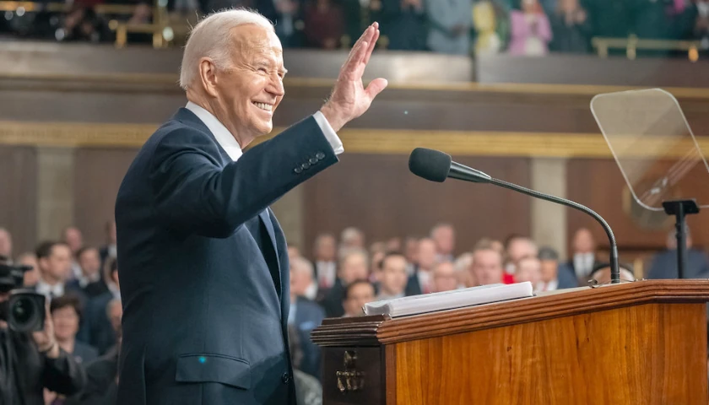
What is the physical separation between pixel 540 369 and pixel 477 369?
12cm

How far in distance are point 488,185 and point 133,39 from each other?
12.3 feet

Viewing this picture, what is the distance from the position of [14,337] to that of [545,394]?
15.4 ft

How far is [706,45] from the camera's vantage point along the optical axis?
18812mm

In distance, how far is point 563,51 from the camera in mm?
18594

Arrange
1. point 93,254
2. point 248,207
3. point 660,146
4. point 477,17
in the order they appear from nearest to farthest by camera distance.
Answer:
point 248,207 → point 660,146 → point 93,254 → point 477,17

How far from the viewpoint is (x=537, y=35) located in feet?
60.6

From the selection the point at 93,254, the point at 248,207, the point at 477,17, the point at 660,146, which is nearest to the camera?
the point at 248,207

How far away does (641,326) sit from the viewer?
3.46m

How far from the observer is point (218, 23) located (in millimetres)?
4375

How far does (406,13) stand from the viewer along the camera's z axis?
17.9 metres

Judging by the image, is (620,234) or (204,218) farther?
(620,234)

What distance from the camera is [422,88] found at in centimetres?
1812

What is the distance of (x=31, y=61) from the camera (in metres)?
17.2

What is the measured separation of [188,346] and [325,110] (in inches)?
20.6

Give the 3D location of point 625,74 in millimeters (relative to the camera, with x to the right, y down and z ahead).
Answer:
(2530, -1192, 18312)

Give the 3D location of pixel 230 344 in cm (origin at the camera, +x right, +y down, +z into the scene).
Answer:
(-24, 28, 380)

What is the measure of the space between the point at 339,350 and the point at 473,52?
47.6 feet

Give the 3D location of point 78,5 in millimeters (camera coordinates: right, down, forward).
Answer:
(-2471, -1767, 17609)

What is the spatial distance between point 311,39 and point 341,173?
152cm

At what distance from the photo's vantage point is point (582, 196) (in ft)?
62.6

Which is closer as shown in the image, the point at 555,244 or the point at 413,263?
the point at 413,263

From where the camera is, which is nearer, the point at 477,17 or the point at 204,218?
the point at 204,218
